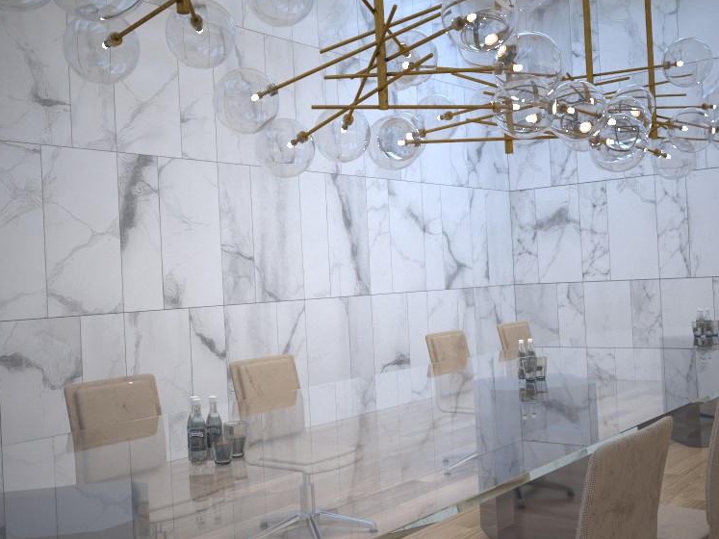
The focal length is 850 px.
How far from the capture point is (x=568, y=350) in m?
6.03

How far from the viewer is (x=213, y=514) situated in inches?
86.9

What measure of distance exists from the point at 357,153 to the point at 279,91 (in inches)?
164

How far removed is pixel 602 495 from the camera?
6.62ft

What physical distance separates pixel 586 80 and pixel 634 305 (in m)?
5.14

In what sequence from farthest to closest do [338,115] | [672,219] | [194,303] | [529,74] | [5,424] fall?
[672,219] > [194,303] > [5,424] > [338,115] > [529,74]

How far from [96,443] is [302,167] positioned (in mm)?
1524

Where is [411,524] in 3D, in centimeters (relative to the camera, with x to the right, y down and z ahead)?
(12, 60, 201)

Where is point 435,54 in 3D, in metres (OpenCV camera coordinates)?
(0.38, -1.07, 4.24)

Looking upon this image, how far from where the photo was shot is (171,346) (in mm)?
7076

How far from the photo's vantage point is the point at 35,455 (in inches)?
125

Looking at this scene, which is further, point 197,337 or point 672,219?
point 672,219

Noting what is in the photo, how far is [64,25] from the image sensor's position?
6476mm

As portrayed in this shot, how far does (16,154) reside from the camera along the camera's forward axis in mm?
6151

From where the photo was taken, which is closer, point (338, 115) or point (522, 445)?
point (522, 445)

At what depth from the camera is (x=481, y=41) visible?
3.08m

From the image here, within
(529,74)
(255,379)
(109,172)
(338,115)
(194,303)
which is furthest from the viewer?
(194,303)

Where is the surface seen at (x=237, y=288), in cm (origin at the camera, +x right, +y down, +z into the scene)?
(-108, 17, 763)

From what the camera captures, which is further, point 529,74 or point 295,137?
point 295,137

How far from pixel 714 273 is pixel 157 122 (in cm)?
638

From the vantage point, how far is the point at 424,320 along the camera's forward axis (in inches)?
384

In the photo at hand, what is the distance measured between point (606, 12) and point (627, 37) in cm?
44

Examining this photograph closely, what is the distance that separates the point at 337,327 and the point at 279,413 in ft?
15.6
